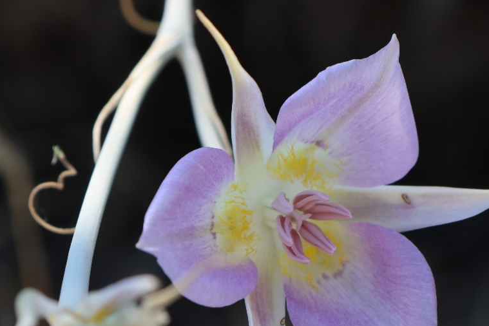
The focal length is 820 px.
Q1. Looking at this photo, what's the depth of the flower petal near column 426, row 203? No need to be exact.
A1. 16cm

Q2. Estimate the distance between the camera and the flower center. No need to be exact.
A2. 17cm

